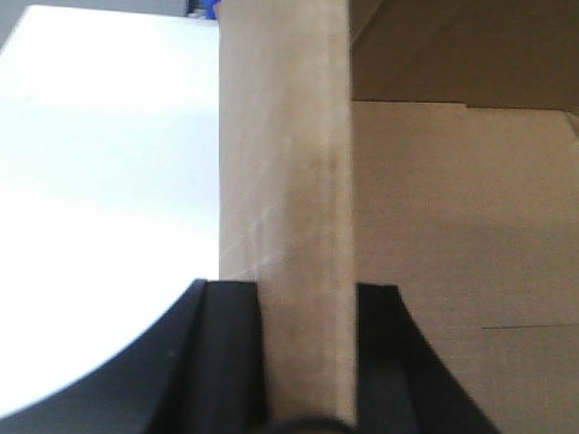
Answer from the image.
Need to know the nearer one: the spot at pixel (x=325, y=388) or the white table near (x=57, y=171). The spot at pixel (x=325, y=388).
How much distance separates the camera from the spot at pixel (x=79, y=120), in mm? Around 666 mm.
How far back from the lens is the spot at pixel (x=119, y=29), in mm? Around 757 mm.
